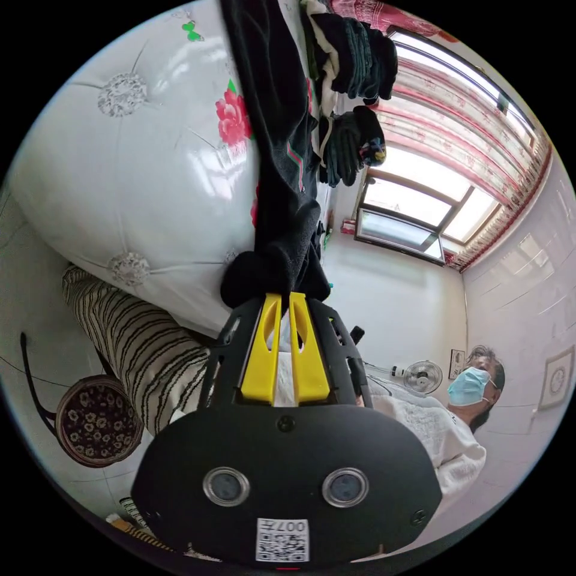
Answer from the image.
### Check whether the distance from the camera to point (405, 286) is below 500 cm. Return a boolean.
True

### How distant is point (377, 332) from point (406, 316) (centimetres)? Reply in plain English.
The vector from point (406, 316) to point (377, 332) has a length of 50.0 cm.

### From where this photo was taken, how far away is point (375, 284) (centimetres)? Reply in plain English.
Seen from the camera, point (375, 284) lies at a depth of 215.5 cm.

